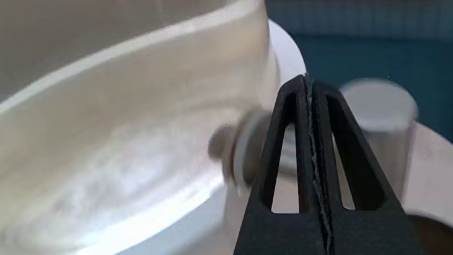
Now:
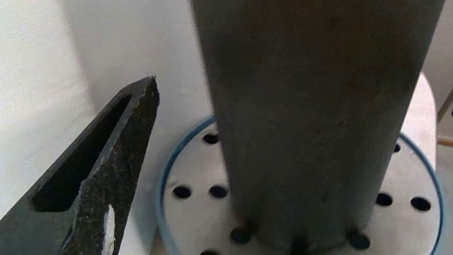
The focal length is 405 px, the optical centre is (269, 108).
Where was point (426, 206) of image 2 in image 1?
out of view
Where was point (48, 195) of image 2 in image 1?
on the gripper
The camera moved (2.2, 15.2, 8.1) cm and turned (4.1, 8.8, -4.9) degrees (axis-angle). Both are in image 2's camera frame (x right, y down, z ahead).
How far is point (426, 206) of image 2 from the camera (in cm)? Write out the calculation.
In image 1: out of view, so can't triangulate
Depth by eye ≈ 18.0 cm
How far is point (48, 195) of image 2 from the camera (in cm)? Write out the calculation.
In image 1: it moves with the camera, so can't triangulate
Depth by eye ≈ 8.4 cm
